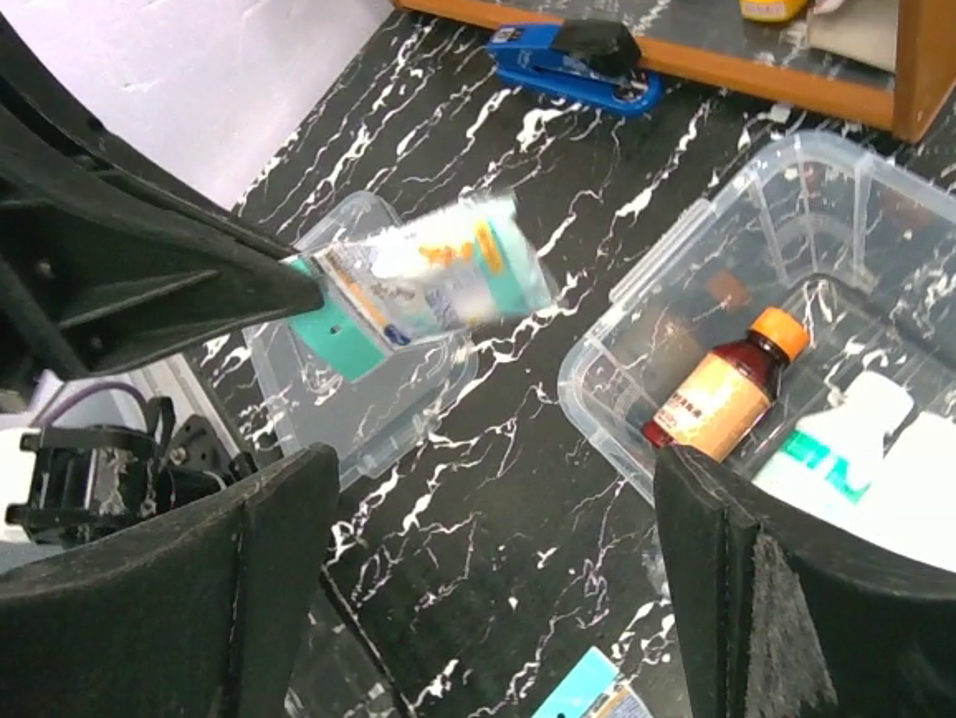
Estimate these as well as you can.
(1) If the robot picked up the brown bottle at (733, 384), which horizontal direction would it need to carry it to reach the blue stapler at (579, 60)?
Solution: left
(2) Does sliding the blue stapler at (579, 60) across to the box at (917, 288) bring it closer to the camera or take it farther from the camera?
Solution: closer
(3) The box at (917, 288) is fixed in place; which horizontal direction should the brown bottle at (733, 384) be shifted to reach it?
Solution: right
